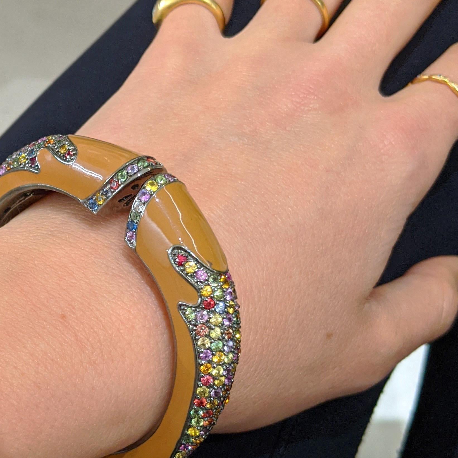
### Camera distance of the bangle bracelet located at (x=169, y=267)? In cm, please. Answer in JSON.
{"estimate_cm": 18.0}

